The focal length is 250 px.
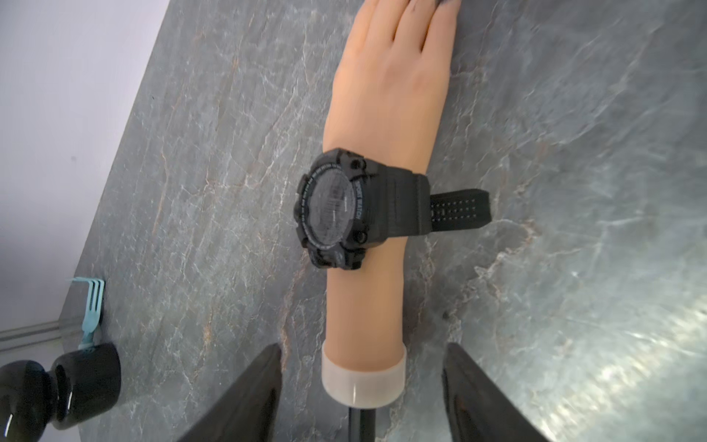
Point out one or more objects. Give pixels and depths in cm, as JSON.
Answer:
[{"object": "tabletop", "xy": [573, 191], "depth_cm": 12.2}, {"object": "watch", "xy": [337, 208], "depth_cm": 11.7}]

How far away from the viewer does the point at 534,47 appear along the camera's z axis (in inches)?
5.25

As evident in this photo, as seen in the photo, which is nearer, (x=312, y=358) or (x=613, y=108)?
(x=613, y=108)

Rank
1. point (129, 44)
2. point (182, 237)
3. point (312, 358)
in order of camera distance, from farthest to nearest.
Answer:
point (129, 44), point (182, 237), point (312, 358)

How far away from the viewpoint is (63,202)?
43.6 cm

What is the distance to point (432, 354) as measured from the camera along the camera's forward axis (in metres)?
0.151

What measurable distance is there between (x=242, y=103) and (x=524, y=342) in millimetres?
296

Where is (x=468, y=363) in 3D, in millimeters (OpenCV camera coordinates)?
(38, 46, 83)

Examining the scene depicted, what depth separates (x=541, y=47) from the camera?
0.132 m

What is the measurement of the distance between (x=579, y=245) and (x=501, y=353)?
65 millimetres

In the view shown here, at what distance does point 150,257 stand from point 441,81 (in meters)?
0.402

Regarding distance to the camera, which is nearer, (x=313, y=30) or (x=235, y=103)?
(x=313, y=30)

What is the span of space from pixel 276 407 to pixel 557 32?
0.209m

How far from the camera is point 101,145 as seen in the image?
419 millimetres

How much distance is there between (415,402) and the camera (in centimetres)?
15.4

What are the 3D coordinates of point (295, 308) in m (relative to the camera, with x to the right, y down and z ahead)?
(-0.051, 0.071, 0.206)

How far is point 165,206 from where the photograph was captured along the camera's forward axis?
32.3cm

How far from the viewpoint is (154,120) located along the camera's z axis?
0.355 metres
